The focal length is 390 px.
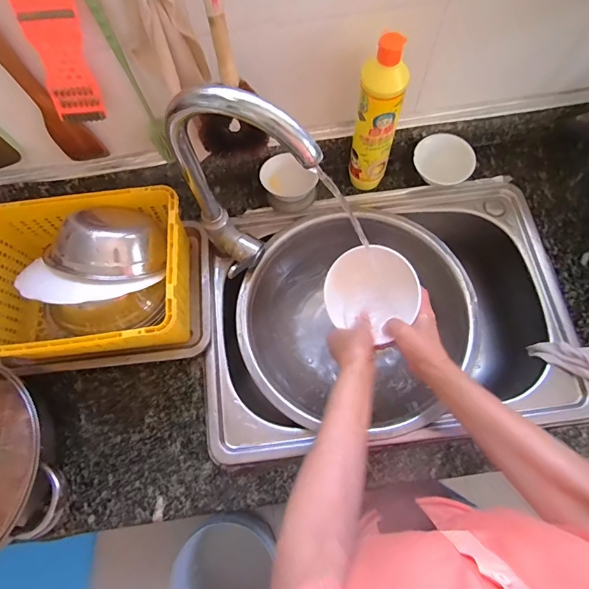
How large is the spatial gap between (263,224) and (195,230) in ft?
0.367

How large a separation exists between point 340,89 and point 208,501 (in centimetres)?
60.7

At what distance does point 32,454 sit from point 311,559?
35.9 centimetres

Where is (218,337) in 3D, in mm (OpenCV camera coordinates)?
(-114, 65, 594)

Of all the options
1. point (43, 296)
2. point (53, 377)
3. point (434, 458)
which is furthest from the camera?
point (53, 377)

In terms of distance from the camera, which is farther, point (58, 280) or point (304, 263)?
point (304, 263)

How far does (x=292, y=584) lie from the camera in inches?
12.36

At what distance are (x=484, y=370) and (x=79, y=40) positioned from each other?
742 millimetres

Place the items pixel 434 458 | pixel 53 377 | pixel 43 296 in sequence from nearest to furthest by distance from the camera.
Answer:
pixel 43 296 < pixel 434 458 < pixel 53 377

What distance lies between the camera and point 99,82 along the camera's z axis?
48.2 centimetres

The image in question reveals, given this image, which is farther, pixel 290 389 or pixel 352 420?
pixel 290 389

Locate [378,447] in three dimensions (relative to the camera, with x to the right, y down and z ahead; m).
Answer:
(0.113, 0.207, 0.530)

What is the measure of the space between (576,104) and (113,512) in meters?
0.900

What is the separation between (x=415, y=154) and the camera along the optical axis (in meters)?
0.627

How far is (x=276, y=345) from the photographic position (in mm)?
629

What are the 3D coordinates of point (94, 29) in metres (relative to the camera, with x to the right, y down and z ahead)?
(-0.212, -0.280, 0.415)

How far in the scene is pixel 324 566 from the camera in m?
0.326

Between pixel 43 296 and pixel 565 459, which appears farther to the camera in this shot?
pixel 43 296

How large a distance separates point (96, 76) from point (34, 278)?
0.842ft

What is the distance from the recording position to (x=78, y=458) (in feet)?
1.790

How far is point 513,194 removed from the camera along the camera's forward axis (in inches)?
24.96

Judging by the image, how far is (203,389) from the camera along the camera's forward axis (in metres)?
0.571

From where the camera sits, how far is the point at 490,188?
25.44 inches
